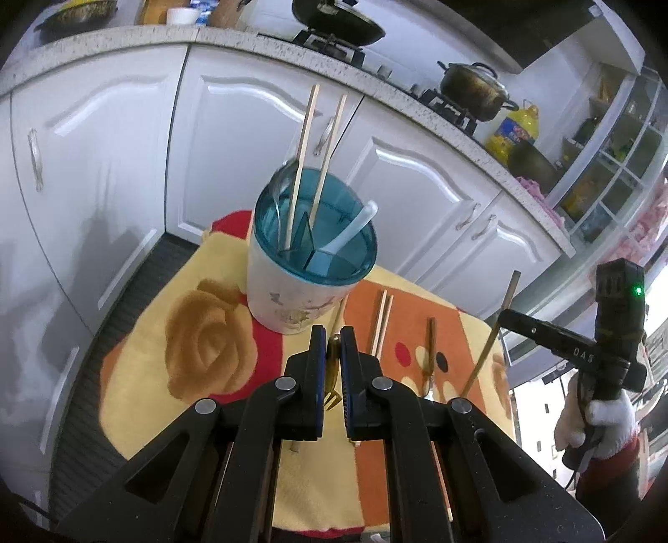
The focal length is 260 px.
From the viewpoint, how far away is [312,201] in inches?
10.35

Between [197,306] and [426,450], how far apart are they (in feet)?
0.882

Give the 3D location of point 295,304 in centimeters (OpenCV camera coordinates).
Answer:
(-3.1, 2.7, 22.6)

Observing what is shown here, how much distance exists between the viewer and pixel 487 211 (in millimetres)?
628

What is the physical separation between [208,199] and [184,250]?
261mm

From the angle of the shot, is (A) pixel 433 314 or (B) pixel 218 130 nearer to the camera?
(A) pixel 433 314

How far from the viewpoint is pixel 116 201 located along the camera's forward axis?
436 millimetres

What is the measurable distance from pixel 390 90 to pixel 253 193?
0.452 meters

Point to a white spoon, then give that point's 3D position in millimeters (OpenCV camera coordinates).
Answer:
[355,225], at (25, -49, 257)

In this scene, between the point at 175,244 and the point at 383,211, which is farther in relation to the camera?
the point at 175,244

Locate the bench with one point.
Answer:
(138, 401)

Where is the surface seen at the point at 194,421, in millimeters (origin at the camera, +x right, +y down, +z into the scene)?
(-40, 43, 58)

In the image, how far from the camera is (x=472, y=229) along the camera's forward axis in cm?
68.0

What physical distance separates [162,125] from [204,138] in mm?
130

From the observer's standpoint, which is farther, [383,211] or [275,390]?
[383,211]

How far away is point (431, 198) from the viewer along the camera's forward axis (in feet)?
2.066

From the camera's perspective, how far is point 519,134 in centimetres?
73.9

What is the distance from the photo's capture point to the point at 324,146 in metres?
0.561

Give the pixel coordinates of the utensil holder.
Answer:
(311, 267)

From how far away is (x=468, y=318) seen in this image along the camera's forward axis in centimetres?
46.7
